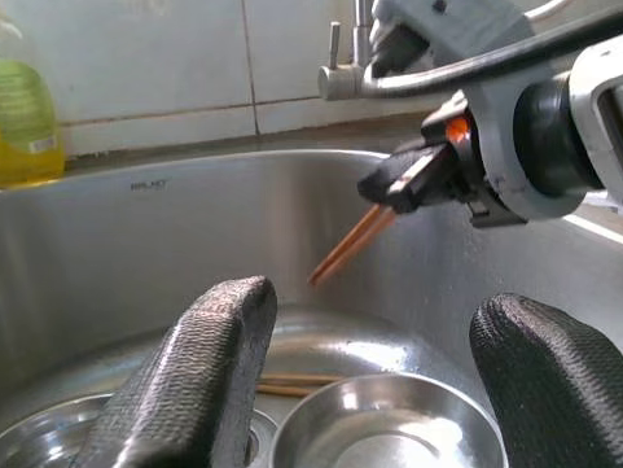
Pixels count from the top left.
The camera is separated from the held chopsticks at x=351, y=245 by thirty centimetres.
The distance between the camera and the point at x=268, y=301 comes out to ten centimetres.
From the lens, the point at x=354, y=392 is about forty-four centimetres away.
The point at x=21, y=464 appears at a camera distance of thirty-nine centimetres.
The distance between the camera and the point at x=113, y=53 comes out to forty-eight centimetres.
